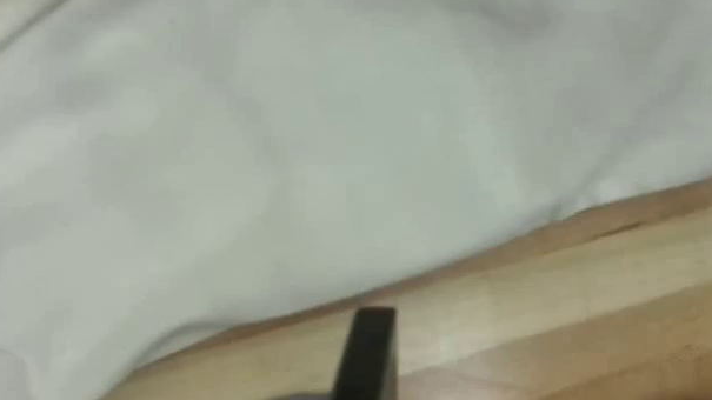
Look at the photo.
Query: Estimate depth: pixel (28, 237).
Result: Depth: 237 millimeters.
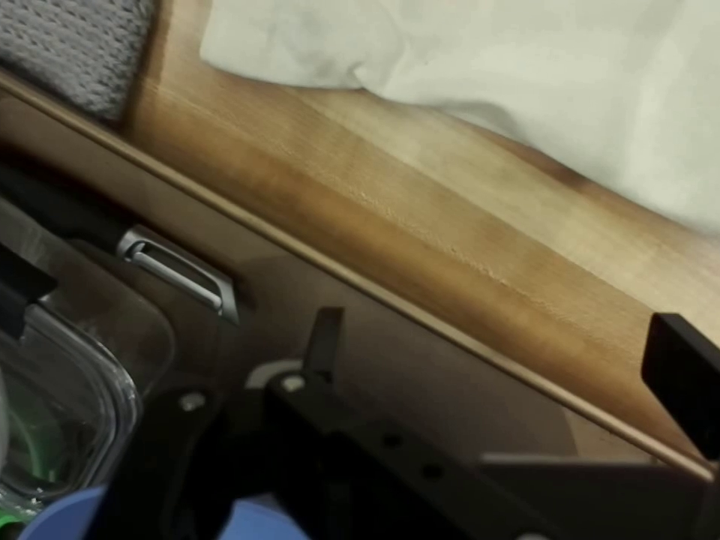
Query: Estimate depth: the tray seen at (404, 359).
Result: Depth: 274 millimeters.
